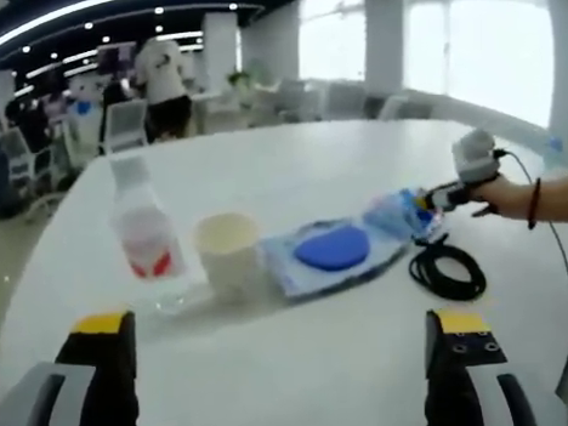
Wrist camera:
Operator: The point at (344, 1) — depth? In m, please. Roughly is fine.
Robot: 2.6
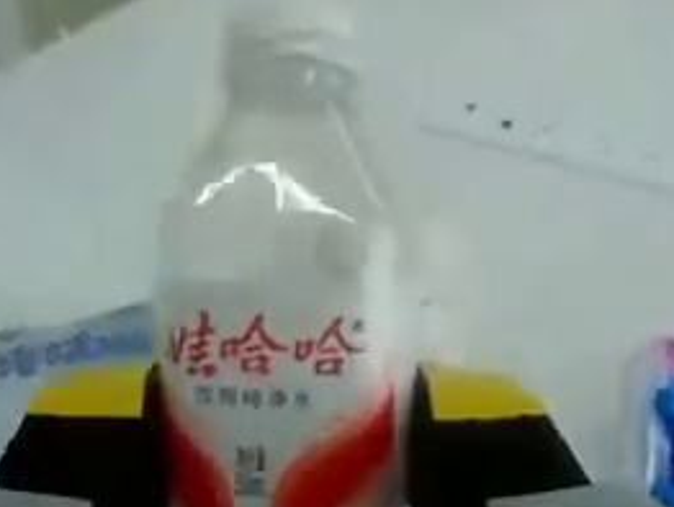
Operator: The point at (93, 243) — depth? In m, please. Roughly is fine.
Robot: 0.3
